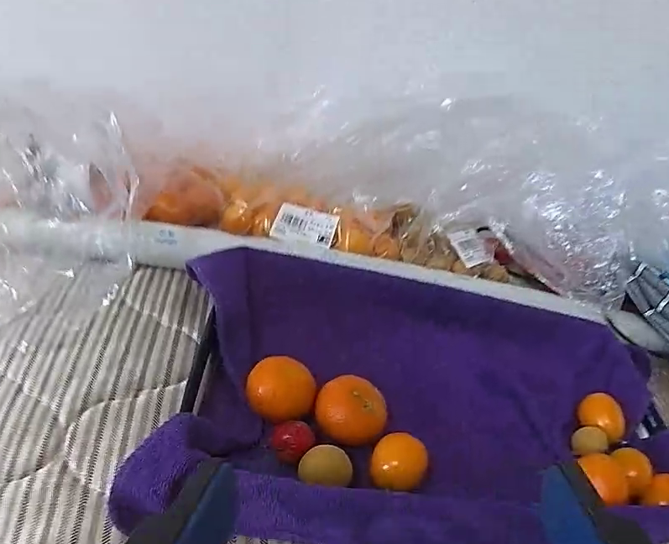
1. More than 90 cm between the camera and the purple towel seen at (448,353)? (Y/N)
N
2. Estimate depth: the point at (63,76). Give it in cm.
46.1 cm
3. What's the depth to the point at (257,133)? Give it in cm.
49.4 cm
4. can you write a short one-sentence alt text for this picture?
oranges and other small round fruits sit on a purple cloth over a striped surface, with clear bags behind.
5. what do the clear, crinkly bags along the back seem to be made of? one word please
plastic
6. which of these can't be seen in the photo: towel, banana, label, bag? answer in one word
banana
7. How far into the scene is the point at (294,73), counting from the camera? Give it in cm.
48.7 cm
